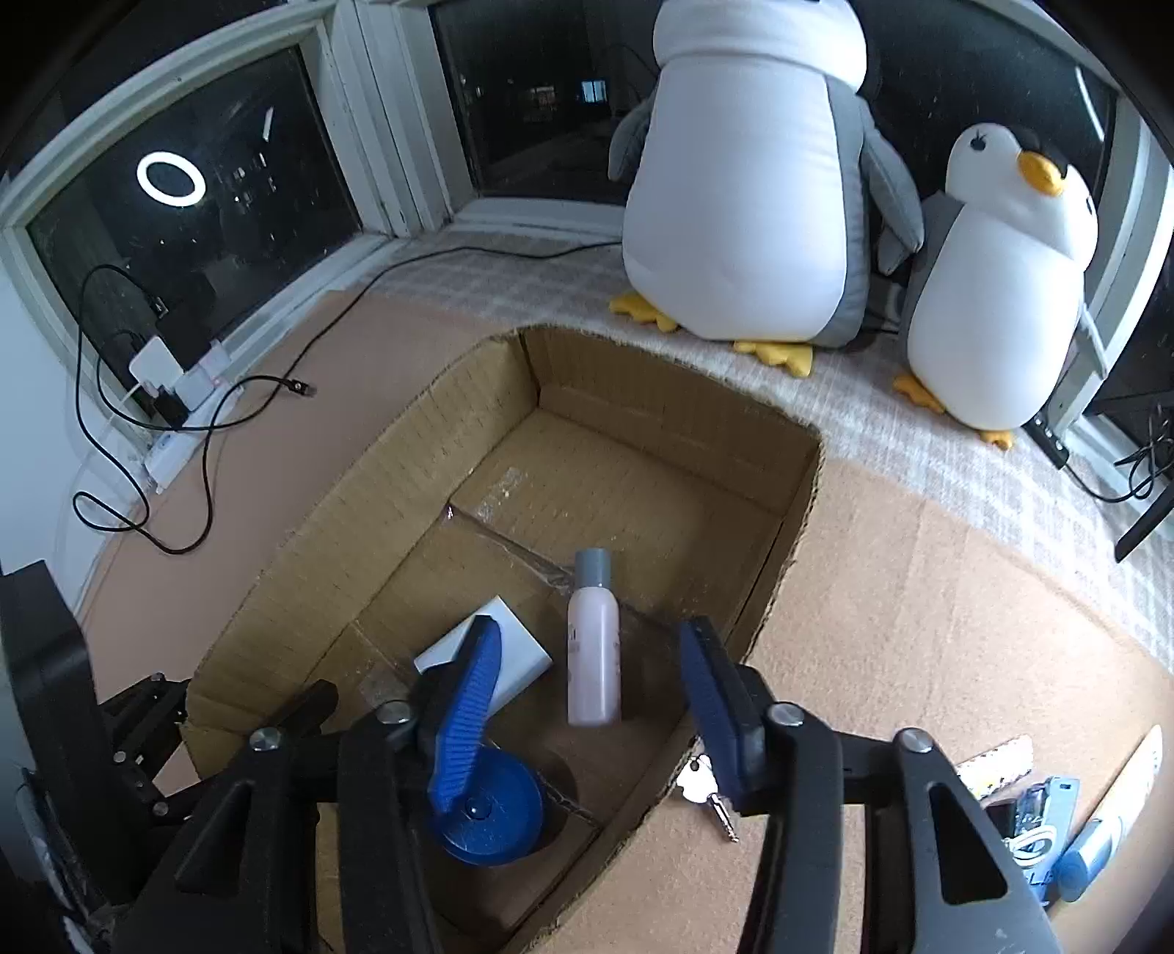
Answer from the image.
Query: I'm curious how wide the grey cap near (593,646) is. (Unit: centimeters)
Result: roughly 2.0 centimeters
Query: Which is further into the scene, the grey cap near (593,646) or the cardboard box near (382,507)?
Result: the cardboard box
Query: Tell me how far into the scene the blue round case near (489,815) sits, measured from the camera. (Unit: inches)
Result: roughly 5.3 inches
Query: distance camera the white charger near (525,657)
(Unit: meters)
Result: roughly 0.164 meters
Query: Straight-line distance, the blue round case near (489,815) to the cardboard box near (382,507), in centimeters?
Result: roughly 14.1 centimeters
